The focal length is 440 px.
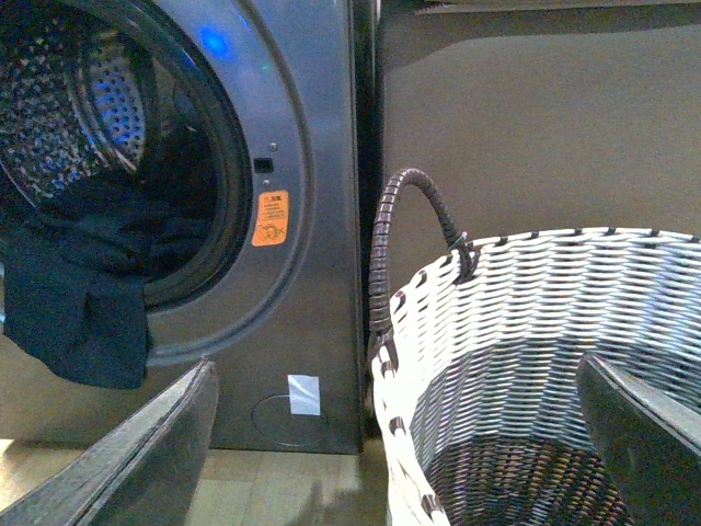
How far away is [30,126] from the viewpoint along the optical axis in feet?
2.185

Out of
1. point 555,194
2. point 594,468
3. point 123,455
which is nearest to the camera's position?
point 123,455

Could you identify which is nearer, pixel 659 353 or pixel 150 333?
pixel 659 353

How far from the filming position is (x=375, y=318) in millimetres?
247

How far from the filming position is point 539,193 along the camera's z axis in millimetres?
432

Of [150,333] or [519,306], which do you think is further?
[150,333]

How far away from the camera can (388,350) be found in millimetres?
246

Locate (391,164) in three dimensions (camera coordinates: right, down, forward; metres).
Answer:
(0.040, -0.103, 0.434)

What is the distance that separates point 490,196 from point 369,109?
148mm

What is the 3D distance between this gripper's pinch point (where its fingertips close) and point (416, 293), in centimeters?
21.2

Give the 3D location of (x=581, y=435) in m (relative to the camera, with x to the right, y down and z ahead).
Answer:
(0.049, 0.036, 0.093)

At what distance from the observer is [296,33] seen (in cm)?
36.2

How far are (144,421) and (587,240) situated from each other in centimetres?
41.8

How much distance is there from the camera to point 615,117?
1.279 ft

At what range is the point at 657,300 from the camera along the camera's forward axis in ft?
1.380

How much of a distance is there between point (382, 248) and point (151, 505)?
18.8cm

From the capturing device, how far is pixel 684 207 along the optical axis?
426 mm

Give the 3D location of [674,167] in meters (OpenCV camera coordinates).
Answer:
(0.306, -0.096, 0.408)

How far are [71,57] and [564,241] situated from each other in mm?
822

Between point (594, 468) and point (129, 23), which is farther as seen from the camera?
point (129, 23)

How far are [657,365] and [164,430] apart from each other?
1.673 feet

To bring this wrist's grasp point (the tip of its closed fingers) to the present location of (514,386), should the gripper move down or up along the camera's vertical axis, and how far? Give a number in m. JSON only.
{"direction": "down", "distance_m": 0.106}

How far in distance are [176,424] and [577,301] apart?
435 mm

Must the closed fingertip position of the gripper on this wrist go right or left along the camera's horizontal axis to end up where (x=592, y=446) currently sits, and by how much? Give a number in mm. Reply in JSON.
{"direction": "right", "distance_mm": 42}

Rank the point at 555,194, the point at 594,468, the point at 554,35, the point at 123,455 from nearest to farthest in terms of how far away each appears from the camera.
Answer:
the point at 123,455
the point at 594,468
the point at 554,35
the point at 555,194

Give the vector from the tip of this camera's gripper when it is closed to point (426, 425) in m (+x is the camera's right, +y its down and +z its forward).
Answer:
(0.066, 0.131, 0.324)

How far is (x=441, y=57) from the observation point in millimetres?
380
